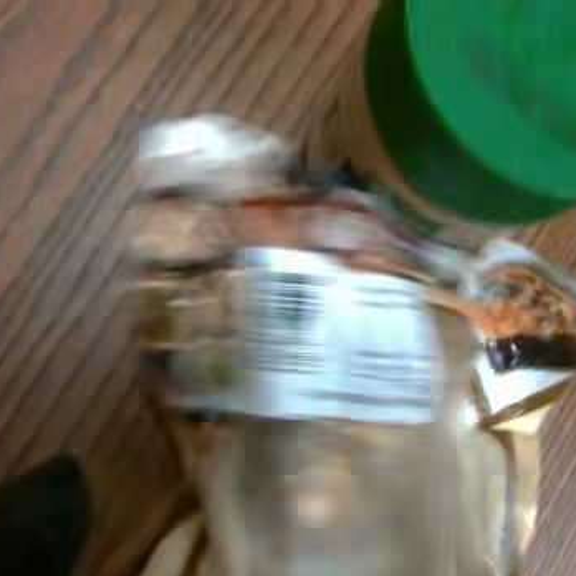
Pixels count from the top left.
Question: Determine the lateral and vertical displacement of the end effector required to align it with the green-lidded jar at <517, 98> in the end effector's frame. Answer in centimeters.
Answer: The alignment correction needed for the green-lidded jar at <517, 98> in the end effector's frame is 3.3 centimeters to the right and 6.1 centimeters up.

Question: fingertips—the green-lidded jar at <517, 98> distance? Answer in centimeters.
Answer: The distance from the fingertips to the green-lidded jar at <517, 98> is 8.1 centimeters.

